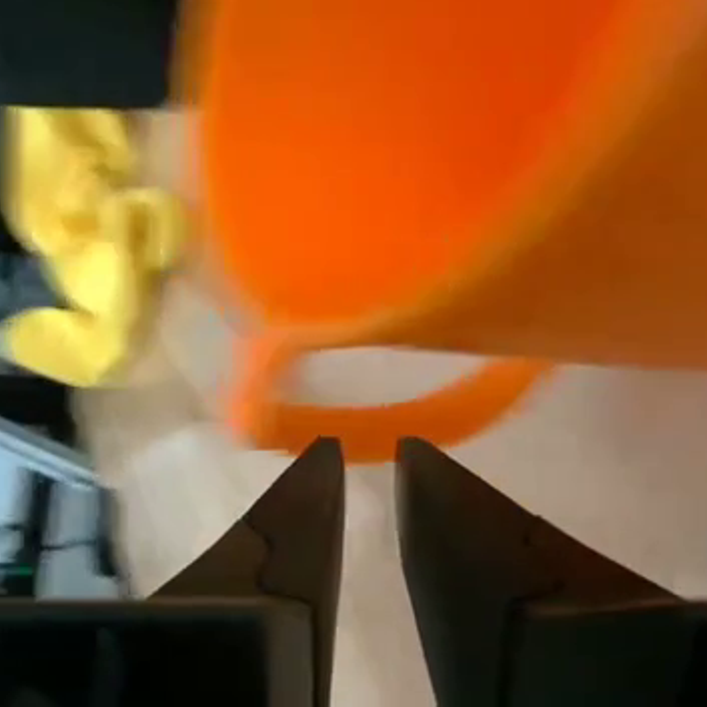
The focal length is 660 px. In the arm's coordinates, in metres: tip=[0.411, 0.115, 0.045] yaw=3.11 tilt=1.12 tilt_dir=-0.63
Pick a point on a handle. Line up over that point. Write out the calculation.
Handle: at (451, 413)
Going straight down, the gripper lands at: (602, 463)
Error right in the image: about -0.010 m
Error up in the image: about 0.010 m
Image right, in the arm's axes = (cos(yaw), sin(yaw)) = (cos(3.11), sin(3.11)) = (-1.000, 0.032)
Image up, in the arm's axes = (-sin(yaw), cos(yaw)) = (-0.032, -1.000)
Move = error right * image right + error up * image up = -0.010 * (-1.000, 0.032) + 0.010 * (-0.032, -1.000) = (0.010, -0.010) m
New position = tip + move = (0.411, 0.115) + (0.010, -0.010) = (0.421, 0.105) m
Length of the move = sqrt(0.010^2 + (-0.010)^2) = 0.014 m
Lined up already (within 0.02 m)? 0.014 < 0.02, so yes
